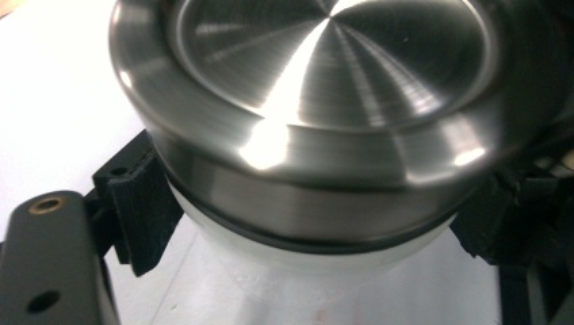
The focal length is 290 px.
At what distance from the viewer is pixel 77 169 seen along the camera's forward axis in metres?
0.223

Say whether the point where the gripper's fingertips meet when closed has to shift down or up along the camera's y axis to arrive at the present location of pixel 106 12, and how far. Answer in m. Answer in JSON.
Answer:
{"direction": "up", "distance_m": 0.166}

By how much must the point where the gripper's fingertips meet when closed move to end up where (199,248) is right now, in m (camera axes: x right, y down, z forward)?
(-0.063, 0.062, 0.089)

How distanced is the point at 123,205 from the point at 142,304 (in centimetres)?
13.7

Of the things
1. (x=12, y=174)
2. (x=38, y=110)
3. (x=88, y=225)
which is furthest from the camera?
(x=38, y=110)

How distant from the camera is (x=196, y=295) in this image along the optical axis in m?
0.181

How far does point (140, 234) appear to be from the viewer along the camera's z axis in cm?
7.7

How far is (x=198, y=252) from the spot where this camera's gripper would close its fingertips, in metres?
0.126

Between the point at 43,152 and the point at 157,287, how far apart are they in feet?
0.484

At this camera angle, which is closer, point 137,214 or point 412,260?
point 137,214

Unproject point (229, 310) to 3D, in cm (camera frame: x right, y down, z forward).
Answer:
(-3.5, 9.0, 17.8)

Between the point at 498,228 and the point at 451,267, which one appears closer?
the point at 498,228

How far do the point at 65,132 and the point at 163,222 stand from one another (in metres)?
0.218

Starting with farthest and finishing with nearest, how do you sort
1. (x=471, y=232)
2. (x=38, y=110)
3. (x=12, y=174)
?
1. (x=38, y=110)
2. (x=12, y=174)
3. (x=471, y=232)

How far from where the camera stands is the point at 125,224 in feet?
0.242

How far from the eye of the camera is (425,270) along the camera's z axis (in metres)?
0.198

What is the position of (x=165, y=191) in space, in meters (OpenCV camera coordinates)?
(-0.036, 0.008, 0.086)

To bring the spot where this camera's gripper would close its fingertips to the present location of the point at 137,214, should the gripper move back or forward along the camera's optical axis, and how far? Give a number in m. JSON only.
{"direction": "back", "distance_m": 0.033}

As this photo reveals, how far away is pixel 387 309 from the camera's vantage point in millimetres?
183

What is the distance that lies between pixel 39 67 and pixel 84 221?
0.305 metres

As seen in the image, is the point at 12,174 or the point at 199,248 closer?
the point at 199,248

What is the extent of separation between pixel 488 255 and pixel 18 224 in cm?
11.5

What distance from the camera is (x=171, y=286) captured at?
0.183 m

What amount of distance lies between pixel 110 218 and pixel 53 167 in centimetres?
20.0

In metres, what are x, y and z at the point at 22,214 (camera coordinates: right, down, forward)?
(-0.059, 0.011, 0.065)

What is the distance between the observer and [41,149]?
0.230 metres

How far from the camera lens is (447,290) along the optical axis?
0.191 metres
